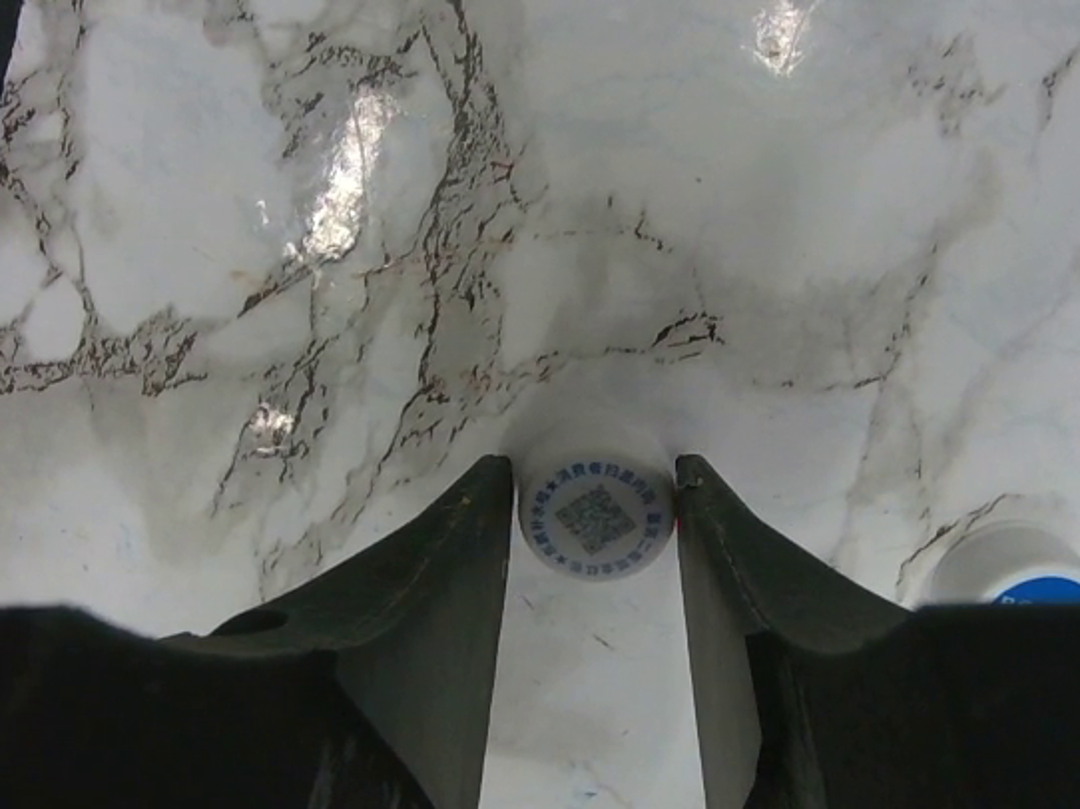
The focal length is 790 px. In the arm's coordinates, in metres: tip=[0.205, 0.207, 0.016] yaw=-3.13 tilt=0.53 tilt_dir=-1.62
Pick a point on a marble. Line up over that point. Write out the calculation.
Marble: at (853, 188)
Spot straight below the gripper: (591, 474)
Error right in the picture ≈ 0.047 m
Error up in the picture ≈ 0.052 m
Picture right, in the arm's axes = (cos(yaw), sin(yaw)) = (cos(-3.13), sin(-3.13)) = (-1.000, -0.012)
Picture up, in the arm's axes = (-sin(yaw), cos(yaw)) = (0.012, -1.000)
Move = error right × picture right + error up × picture up = 0.047 × (-1.000, -0.012) + 0.052 × (0.012, -1.000) = (-0.046, -0.053) m
Goal = tip + move = (0.205, 0.207) + (-0.046, -0.053) = (0.159, 0.154) m
Distance to move = √((-0.046)² + (-0.053)²) = 0.070 m
Already lined up (within 0.02 m)? 0.070 ≥ 0.02, so no
